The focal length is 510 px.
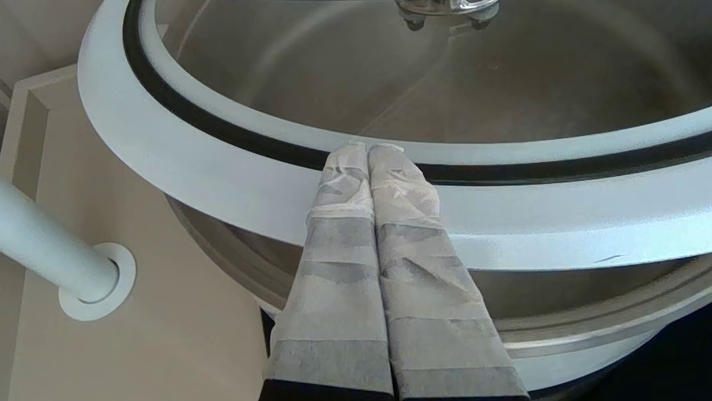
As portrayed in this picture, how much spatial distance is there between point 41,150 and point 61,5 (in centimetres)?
12.3

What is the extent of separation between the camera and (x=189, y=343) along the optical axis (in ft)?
1.06

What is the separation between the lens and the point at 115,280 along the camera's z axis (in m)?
0.35

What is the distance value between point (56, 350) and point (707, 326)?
394 millimetres

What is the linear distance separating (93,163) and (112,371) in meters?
0.18

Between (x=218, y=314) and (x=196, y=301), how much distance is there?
1.9 centimetres

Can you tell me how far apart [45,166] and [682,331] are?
470 millimetres

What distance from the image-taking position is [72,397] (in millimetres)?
314

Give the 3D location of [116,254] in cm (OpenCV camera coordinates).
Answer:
(-17.5, 3.9, 36.5)

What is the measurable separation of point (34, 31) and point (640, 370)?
1.635 ft

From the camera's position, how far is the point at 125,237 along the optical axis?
37.2 cm

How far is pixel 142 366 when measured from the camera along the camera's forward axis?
1.048 ft

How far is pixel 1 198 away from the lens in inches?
10.12

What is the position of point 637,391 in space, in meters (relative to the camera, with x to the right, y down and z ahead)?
(0.146, 0.099, 0.276)

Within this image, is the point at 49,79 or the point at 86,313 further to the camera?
the point at 49,79

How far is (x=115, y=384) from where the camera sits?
1.034 ft

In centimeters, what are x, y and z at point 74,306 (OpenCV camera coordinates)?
(-19.6, 7.4, 34.6)

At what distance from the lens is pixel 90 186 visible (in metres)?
0.40

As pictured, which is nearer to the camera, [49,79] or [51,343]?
[51,343]

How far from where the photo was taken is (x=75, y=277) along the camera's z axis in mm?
324
